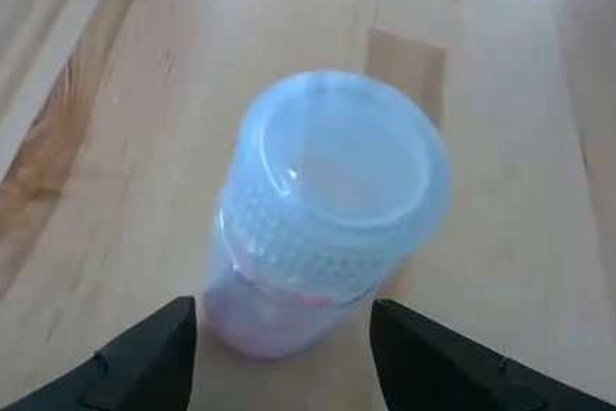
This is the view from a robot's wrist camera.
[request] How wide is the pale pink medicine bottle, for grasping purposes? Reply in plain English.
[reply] It measures about 3.1 cm.
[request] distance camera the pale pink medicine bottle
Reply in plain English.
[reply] I'd say 6.3 cm.
